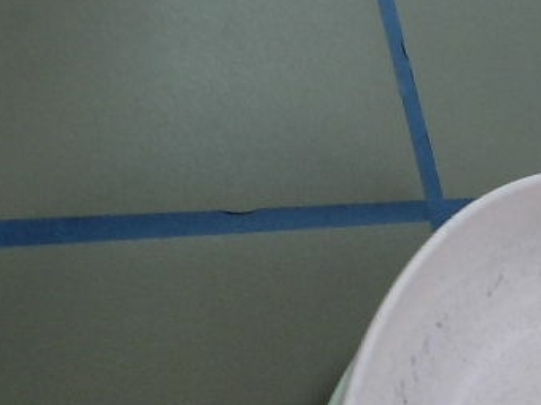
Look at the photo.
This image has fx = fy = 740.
Query: What is the distance between the camera and the spot at x=436, y=91 in centimetres?
Result: That's 36.2 cm.
Query: How much distance separates the camera from the spot at x=401, y=83 in centimetres?
Result: Estimated at 35.6 cm.
Query: What's the depth to the spot at x=352, y=313 in centimetres?
Result: 30.7 cm from the camera.
Query: How far away does the spot at x=382, y=94 sit from the point where this was shot in centimetres?
Result: Estimated at 34.9 cm.
